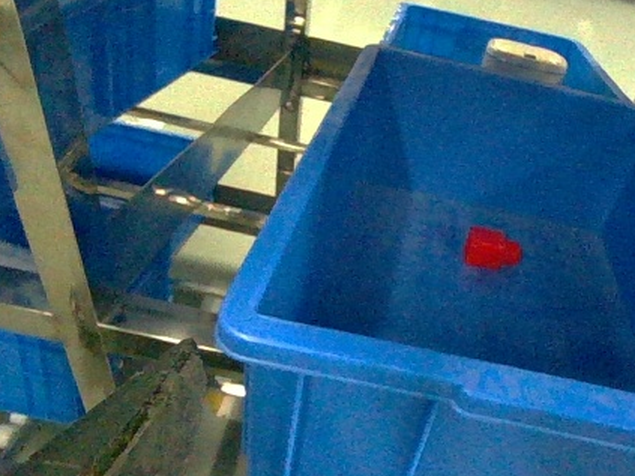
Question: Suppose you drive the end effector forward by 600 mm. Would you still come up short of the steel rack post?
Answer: no

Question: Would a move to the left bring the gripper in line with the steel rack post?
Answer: yes

